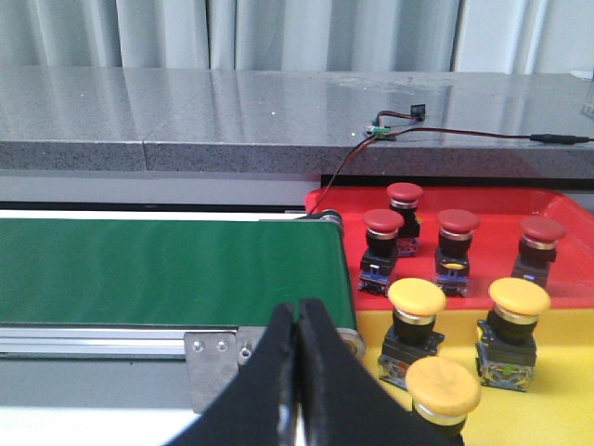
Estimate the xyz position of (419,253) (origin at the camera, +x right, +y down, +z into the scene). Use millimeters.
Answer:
(138, 45, 502)

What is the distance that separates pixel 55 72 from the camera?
1.046m

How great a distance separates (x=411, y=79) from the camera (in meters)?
0.992

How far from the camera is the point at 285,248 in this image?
1.249ft

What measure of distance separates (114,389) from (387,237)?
247mm

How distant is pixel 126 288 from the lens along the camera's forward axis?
0.328 meters

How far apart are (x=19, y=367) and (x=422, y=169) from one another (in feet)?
1.481

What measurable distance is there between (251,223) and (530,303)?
0.762ft

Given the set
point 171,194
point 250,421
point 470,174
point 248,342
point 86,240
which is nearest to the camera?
point 250,421

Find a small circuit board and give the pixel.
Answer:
[388,130]

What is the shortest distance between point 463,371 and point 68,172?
1.732ft

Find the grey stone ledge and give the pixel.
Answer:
(186, 111)

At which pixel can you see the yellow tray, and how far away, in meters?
(548,410), 0.314 meters

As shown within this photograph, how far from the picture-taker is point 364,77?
3.327 ft

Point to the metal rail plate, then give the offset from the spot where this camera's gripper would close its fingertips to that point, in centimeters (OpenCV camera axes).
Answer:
[219,357], offset (-5.1, 6.1, 17.8)

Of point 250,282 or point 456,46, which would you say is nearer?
point 250,282

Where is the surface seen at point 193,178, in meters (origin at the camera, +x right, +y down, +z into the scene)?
(-0.130, -0.043, 0.589)

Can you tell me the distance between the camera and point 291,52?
1.155m

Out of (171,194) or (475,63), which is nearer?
(171,194)

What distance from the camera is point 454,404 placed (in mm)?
224

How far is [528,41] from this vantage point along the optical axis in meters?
1.096

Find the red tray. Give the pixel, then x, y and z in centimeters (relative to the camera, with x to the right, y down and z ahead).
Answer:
[484,209], at (24.2, -0.4, 58.7)
